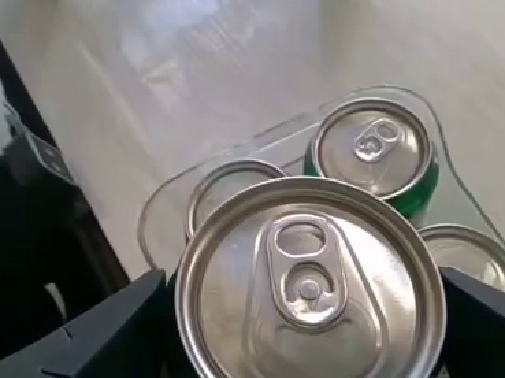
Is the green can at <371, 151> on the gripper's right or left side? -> right
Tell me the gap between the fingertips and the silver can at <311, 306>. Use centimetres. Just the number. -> 2.2
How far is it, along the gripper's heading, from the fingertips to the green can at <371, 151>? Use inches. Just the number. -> 4.4
